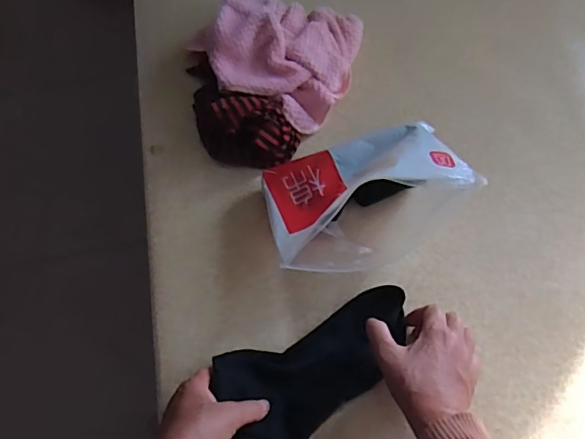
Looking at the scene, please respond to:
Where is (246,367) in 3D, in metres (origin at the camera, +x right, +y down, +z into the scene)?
(-0.050, 0.162, 0.534)

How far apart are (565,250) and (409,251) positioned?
19.0 centimetres

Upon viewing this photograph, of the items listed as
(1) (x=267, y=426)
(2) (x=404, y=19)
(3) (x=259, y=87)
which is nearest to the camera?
(1) (x=267, y=426)

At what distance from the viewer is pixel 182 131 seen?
0.69 metres

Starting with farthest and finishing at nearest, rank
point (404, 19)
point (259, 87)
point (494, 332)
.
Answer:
1. point (404, 19)
2. point (259, 87)
3. point (494, 332)

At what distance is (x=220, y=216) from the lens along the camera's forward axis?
0.63 meters

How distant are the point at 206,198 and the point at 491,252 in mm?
362

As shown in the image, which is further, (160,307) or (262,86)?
(262,86)

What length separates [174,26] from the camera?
753 mm

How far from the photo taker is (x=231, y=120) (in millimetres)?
627

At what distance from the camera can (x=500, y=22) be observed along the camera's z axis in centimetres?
74.1

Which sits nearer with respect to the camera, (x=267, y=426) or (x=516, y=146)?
(x=267, y=426)

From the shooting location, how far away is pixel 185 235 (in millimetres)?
616

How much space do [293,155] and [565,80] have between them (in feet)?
1.28

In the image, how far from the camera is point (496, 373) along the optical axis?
0.55m

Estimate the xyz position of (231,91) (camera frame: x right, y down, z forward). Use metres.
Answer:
(-0.081, -0.169, 0.656)

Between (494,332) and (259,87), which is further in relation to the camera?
(259,87)

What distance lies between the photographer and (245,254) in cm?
60.9

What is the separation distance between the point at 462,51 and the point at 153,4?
18.62 inches

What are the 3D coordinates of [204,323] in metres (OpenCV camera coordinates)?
(-0.105, 0.123, 0.579)

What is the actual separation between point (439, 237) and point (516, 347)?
0.15 m

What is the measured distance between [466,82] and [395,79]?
3.84 inches

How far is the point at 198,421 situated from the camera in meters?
0.43
